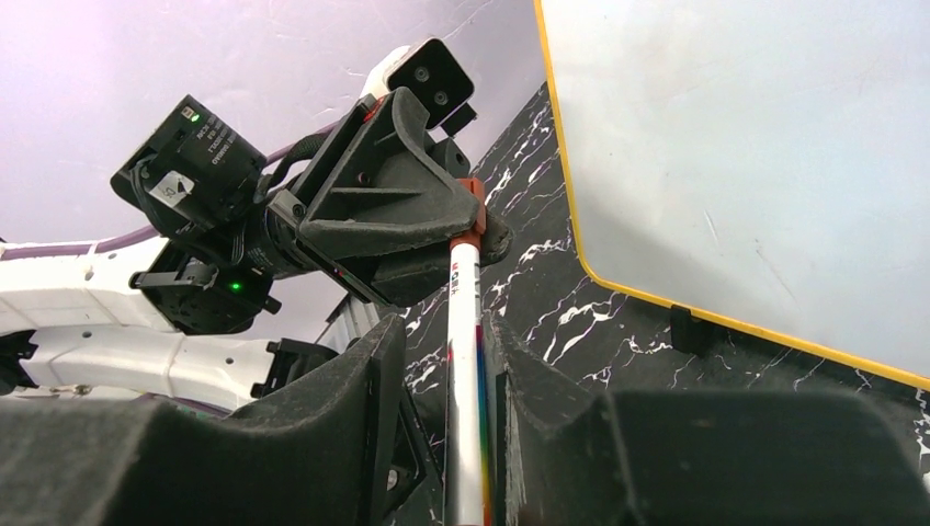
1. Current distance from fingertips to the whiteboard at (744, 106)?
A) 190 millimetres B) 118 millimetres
A
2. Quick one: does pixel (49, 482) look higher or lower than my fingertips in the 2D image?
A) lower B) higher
A
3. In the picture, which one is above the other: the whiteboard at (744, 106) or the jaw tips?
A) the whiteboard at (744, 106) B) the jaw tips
A
